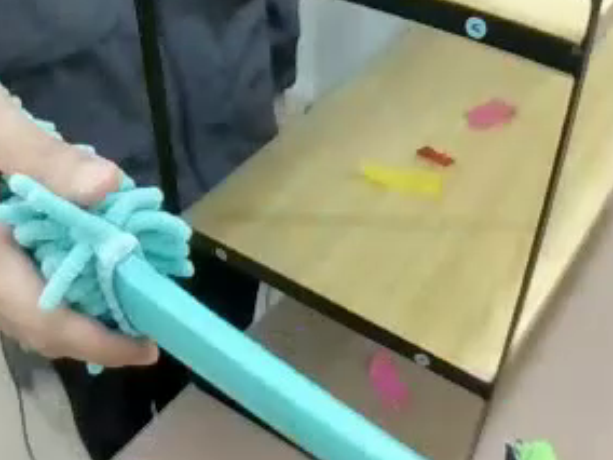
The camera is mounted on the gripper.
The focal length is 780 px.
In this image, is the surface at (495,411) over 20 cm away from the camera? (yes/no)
Yes.
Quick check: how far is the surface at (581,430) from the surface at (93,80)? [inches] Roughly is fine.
Roughly 18 in.
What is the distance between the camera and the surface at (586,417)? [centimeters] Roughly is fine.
Roughly 53 cm.
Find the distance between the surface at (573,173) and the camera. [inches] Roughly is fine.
Roughly 19 in.
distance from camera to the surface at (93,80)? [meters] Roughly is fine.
Roughly 0.58 m.
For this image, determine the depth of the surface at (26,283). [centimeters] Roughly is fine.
Roughly 25 cm.
